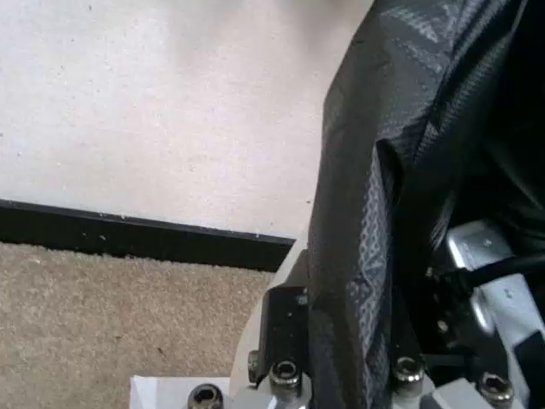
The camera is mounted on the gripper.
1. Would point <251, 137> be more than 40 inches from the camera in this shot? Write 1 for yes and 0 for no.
0
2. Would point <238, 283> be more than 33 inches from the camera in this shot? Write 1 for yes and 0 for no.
0
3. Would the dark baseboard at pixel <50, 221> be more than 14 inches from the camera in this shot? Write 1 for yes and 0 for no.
1
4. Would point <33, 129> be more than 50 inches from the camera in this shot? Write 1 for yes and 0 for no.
0
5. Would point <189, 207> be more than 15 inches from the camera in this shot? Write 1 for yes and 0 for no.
1
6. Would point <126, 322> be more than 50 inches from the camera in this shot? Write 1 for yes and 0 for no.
0
